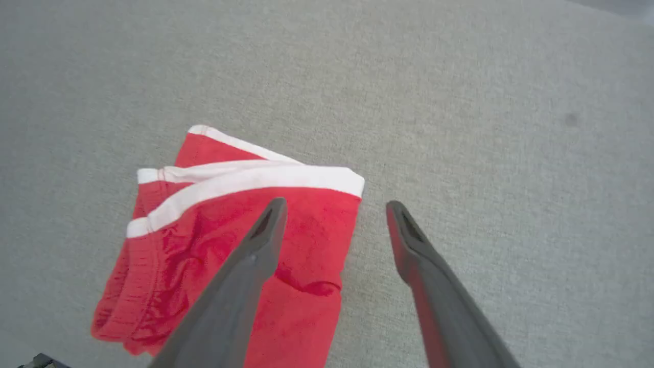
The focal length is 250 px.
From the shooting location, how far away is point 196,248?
0.17m

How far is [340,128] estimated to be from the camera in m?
0.21

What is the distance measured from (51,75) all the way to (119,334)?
0.28m

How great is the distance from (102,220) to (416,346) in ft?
0.87

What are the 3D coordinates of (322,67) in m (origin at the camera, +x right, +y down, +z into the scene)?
(-0.005, -0.106, 0.233)

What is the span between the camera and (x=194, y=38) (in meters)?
0.25

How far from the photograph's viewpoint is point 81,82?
0.24 m

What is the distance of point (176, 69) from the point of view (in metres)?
0.24

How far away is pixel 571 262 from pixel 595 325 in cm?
4.6

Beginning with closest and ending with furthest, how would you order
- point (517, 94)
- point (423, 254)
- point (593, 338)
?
point (423, 254), point (593, 338), point (517, 94)

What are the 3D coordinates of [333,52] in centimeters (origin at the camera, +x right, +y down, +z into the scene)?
(0.5, -12.2, 23.8)

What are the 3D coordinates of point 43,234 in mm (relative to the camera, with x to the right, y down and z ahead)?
(-248, 45, 208)

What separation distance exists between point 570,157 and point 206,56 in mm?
332

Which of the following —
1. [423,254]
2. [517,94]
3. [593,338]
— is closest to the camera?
[423,254]

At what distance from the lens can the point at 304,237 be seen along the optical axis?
0.18m

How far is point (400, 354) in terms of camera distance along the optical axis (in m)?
0.17

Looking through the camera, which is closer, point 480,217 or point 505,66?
point 480,217

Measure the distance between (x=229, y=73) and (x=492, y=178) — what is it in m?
0.24

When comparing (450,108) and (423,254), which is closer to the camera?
(423,254)

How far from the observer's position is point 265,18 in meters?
0.26

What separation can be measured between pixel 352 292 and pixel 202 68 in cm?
23.8

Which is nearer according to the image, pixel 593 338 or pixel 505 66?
pixel 593 338

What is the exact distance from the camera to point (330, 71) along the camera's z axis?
0.759 feet
